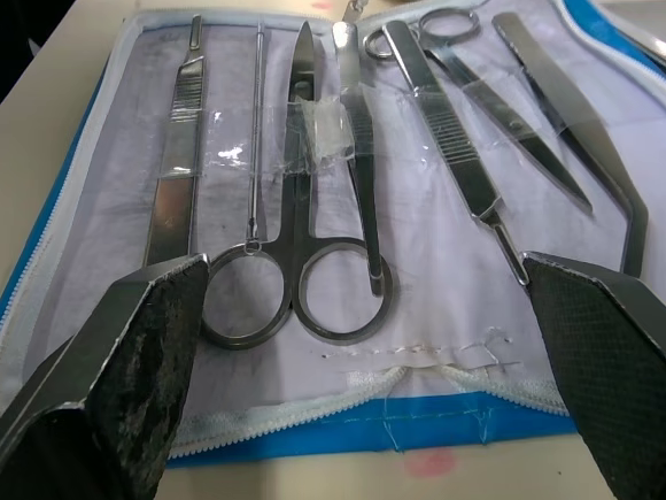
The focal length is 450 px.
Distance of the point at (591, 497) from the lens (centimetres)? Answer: Looks like 7.4 centimetres.
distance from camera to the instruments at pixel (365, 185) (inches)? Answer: Maybe 4.5 inches.
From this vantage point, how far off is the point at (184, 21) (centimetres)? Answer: 16.4 centimetres, roughly.
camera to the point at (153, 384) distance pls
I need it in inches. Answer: 2.7 inches.
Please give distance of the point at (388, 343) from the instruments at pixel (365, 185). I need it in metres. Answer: It comes to 0.041 metres.
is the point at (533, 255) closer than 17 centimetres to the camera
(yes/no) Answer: yes
